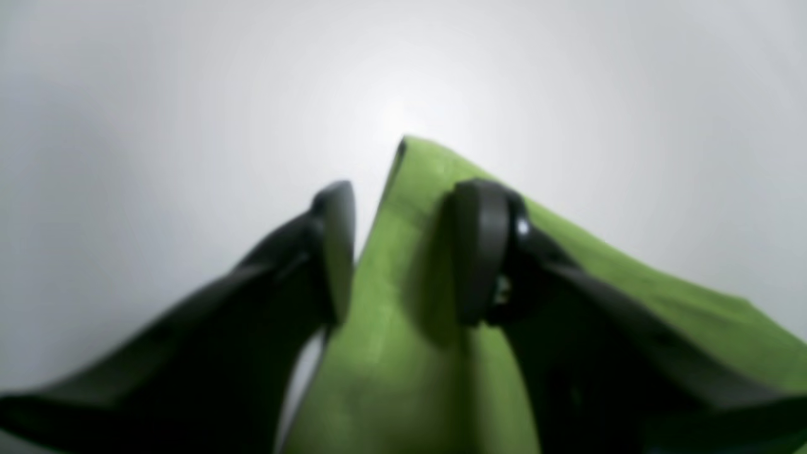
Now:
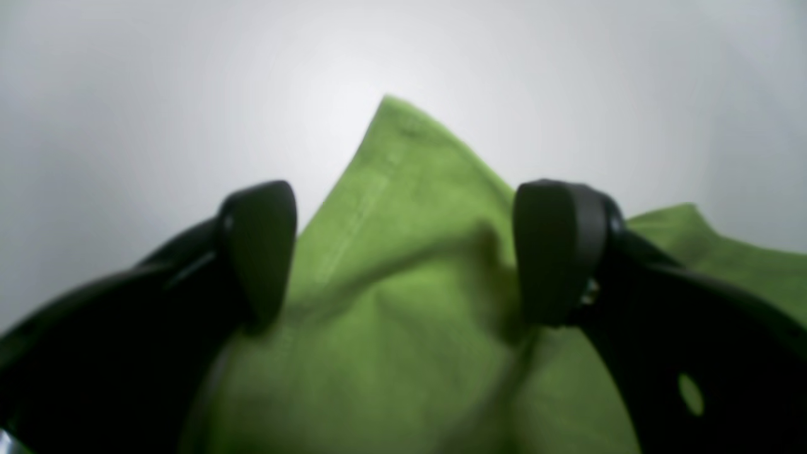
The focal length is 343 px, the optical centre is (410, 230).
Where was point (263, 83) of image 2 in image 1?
[372, 138]
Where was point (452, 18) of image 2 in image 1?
[574, 81]
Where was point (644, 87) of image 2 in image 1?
[771, 172]
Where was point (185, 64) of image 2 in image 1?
[297, 112]
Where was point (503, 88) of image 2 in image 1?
[620, 162]
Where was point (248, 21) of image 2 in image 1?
[364, 71]
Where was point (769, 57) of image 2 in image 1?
out of view
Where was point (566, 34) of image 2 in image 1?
[693, 107]
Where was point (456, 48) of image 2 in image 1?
[574, 114]
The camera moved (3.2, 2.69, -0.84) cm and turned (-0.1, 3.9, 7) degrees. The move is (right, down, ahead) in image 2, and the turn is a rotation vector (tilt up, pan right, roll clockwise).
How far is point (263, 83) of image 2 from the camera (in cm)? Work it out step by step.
In image 1: (372, 138)
Lens distortion: small
Without the rotation = (372, 138) rotated by (0.1, -3.9, -7) degrees = (337, 143)
Disparity in x = 337 − 263 = 74 px
Pixels from centre = 337 − 410 = -73 px
Depth = (focal length × move right − pixels from centre × move ahead) ÷ disparity = (343 × 3.2 − (-73) × (-0.84)) ÷ 74 = (1097.6 − 61.32) ÷ 74 = 1036.28 ÷ 74 = 14.0 cm
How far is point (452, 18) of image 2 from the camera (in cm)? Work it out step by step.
In image 1: (574, 81)
Lens distortion: small
Without the rotation = (574, 81) rotated by (0.1, -3.9, -7) degrees = (528, 67)
Disparity in x = 528 − 452 = 76 px
Pixels from centre = 528 − 410 = 118 px
Depth = (focal length × move right − pixels from centre × move ahead) ÷ disparity = (343 × 3.2 − 118 × (-0.84)) ÷ 76 = (1097.6 − (-99.12)) ÷ 76 = 1196.72 ÷ 76 = 15.7 cm
